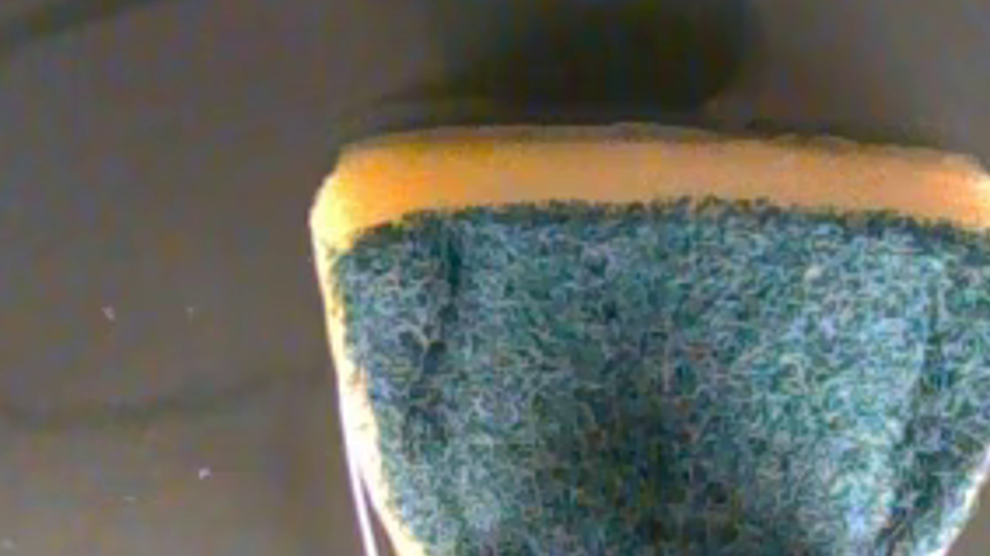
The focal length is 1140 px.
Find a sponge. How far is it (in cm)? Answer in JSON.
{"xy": [687, 333], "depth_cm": 8.1}
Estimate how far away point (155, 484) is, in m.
0.105
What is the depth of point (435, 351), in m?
0.082
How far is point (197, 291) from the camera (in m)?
0.101
